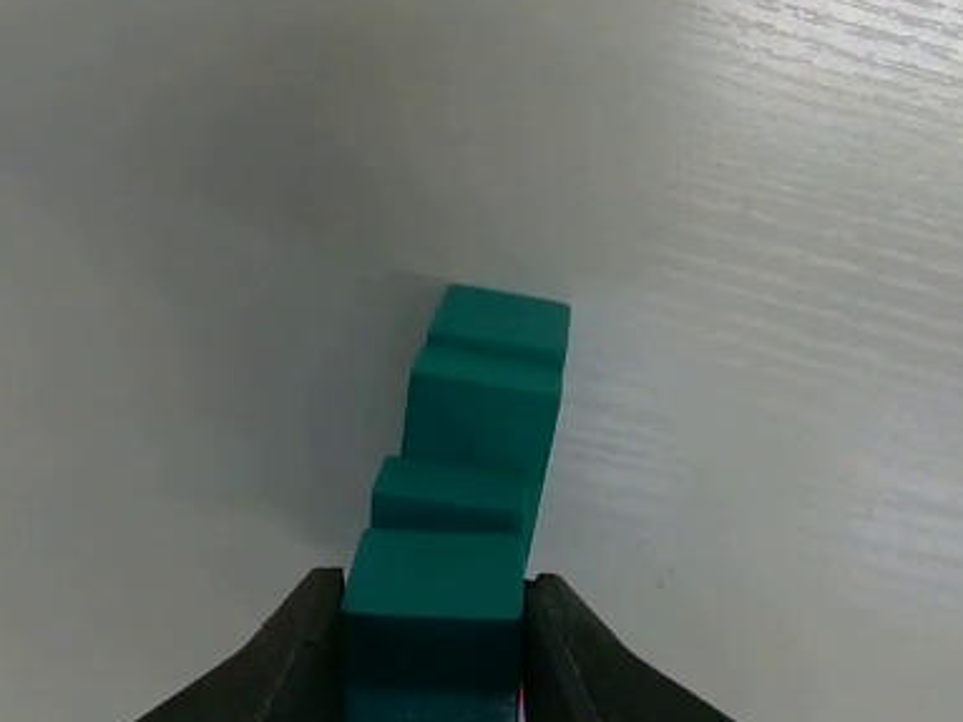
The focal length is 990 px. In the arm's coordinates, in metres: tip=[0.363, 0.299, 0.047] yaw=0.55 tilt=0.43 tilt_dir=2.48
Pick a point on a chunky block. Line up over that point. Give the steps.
Chunky block: at (481, 408)
Going straight down, the gripper lands at: (434, 583)
Offset right in the picture ≈ 0.003 m
Offset up in the picture ≈ 0.017 m
Picture right, in the arm's axes = (cos(yaw), sin(yaw)) = (cos(0.55), sin(0.55)) = (0.853, 0.523)
Picture up, in the arm's axes = (-sin(yaw), cos(yaw)) = (-0.523, 0.853)
Move = offset right * picture right + offset up * picture up = 0.003 * (0.853, 0.523) + 0.017 * (-0.523, 0.853) = (-0.006, 0.016) m
New position = tip + move = (0.363, 0.299) + (-0.006, 0.016) = (0.357, 0.315) m
Distance to move = sqrt((-0.006)^2 + 0.016^2) = 0.017 m
Lined up before the move (within 0.02 m)? 0.017 < 0.02, so yes
